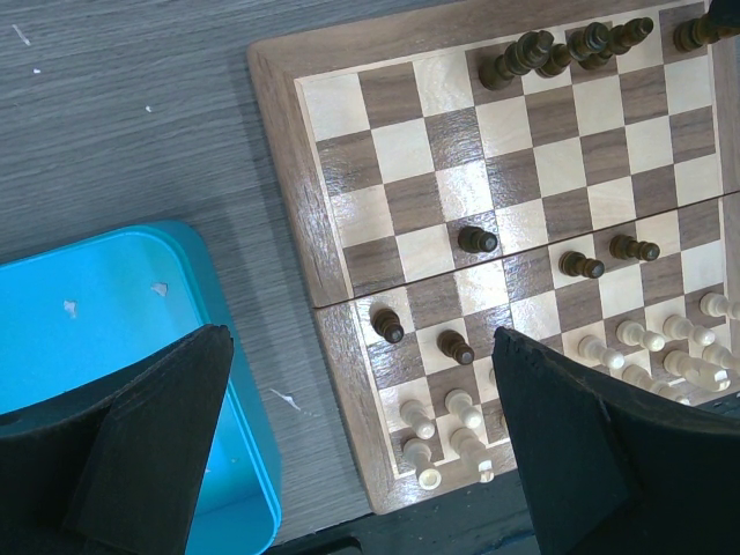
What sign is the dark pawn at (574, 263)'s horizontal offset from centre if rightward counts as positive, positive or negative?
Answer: positive
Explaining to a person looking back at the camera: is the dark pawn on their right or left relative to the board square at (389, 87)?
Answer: left
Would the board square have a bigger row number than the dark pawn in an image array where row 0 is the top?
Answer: no
